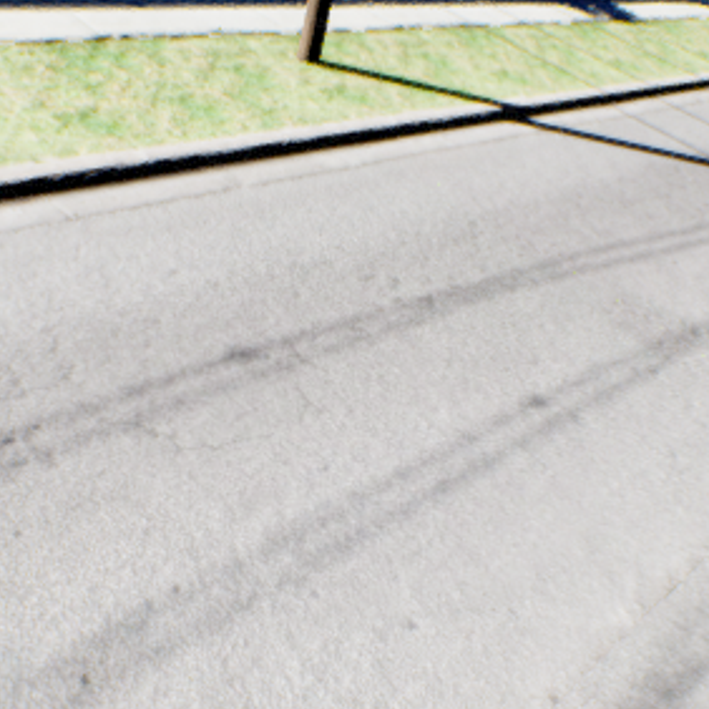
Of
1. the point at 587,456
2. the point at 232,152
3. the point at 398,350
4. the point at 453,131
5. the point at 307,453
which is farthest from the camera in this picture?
the point at 453,131

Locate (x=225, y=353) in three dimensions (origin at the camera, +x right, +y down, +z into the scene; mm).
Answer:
(-731, 10, 4487)

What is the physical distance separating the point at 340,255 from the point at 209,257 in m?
0.95

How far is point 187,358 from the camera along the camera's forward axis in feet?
14.3

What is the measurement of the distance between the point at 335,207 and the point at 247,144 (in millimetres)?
893

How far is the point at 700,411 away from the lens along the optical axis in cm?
524

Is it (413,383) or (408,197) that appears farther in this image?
(408,197)

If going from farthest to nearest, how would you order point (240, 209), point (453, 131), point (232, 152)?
point (453, 131) > point (232, 152) > point (240, 209)

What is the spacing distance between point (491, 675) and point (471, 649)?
130 millimetres

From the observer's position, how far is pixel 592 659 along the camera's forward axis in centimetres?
340

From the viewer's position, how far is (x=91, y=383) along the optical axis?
13.2 ft

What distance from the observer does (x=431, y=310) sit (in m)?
5.41

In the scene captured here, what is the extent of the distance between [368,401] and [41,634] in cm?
217

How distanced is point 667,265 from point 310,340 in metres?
3.64

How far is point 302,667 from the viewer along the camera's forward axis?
3021 mm

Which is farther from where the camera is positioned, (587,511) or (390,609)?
(587,511)

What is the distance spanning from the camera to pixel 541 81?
989 centimetres

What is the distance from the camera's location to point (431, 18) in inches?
429

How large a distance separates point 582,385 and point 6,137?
419 centimetres

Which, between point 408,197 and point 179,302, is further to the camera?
point 408,197

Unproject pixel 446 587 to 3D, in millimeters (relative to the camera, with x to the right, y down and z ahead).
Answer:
(406, 1051, 3529)

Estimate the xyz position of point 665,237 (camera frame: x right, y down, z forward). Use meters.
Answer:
(2.74, -1.00, 7.40)

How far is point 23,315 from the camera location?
4.31m
